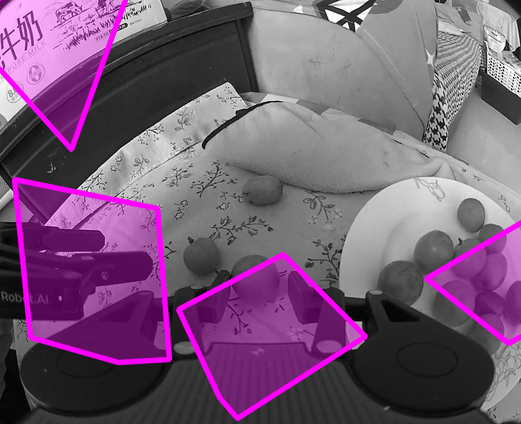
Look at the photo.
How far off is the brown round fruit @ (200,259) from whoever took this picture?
178 mm.
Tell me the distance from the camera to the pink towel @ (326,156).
220 mm.
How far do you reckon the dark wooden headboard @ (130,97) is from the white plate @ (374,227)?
343 mm.
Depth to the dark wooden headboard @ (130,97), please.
280 mm.
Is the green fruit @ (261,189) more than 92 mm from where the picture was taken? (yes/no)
Yes.
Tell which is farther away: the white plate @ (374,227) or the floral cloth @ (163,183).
The floral cloth.
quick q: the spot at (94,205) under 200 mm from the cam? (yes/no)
No.
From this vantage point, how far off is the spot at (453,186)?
174 mm.
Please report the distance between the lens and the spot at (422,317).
62 mm.
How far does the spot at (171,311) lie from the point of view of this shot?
85 mm.
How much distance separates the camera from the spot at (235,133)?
262 mm.
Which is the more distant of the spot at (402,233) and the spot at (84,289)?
The spot at (402,233).
